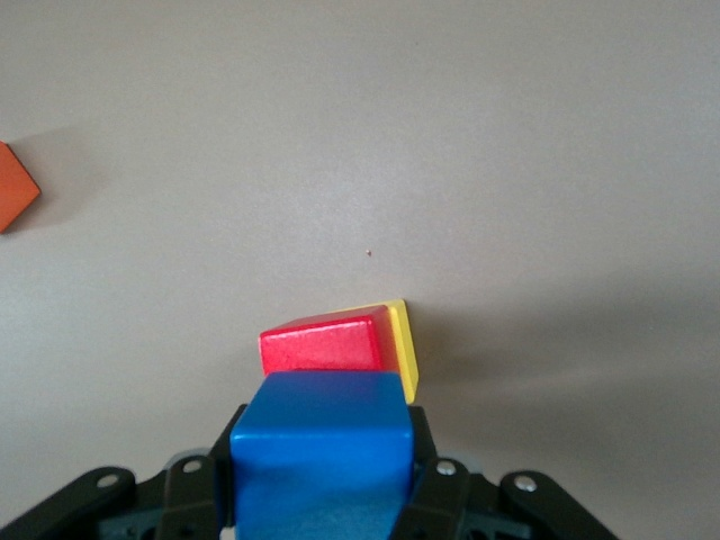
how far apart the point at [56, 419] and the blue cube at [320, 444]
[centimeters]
30.1 cm or so.
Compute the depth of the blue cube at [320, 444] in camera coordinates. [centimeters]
I'd estimate 11.3 cm.
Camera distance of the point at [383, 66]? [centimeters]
That's 26.2 cm.
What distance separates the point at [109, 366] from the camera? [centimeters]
Somewhere near 30.6 cm.
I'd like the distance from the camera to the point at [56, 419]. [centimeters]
31.6 cm from the camera.
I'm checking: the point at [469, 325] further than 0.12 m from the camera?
yes
